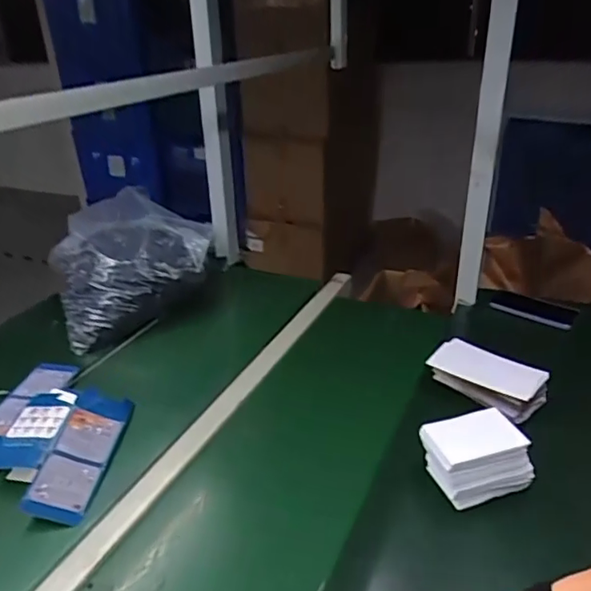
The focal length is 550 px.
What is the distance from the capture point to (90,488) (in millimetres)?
708

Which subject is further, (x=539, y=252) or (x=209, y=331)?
(x=539, y=252)

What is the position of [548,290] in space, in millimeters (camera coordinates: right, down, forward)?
(707, -15, 1529)

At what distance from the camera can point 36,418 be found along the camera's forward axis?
2.546ft

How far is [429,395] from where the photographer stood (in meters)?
0.85

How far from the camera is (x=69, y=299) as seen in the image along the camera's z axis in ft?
3.35

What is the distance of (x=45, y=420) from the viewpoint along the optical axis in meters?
0.77

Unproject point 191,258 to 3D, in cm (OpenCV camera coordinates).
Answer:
(-20.4, -7.3, 107.5)

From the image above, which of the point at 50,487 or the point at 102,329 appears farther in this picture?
the point at 102,329

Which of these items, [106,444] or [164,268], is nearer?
[106,444]

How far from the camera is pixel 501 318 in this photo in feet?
3.45

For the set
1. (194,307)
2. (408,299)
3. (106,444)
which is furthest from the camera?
(408,299)

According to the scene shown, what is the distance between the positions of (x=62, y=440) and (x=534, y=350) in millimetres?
798

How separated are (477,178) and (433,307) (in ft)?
1.43

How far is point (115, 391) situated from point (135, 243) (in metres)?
0.29

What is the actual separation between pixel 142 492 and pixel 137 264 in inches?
17.31

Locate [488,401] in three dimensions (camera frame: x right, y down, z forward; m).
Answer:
(0.288, 0.159, 0.816)

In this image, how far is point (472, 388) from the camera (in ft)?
2.70

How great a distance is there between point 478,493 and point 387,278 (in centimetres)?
103.0

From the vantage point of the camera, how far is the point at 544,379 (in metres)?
0.80

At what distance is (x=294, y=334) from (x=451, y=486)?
45.7cm

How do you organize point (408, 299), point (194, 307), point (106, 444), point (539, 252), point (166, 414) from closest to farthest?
1. point (106, 444)
2. point (166, 414)
3. point (194, 307)
4. point (539, 252)
5. point (408, 299)

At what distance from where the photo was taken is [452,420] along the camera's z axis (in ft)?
2.27
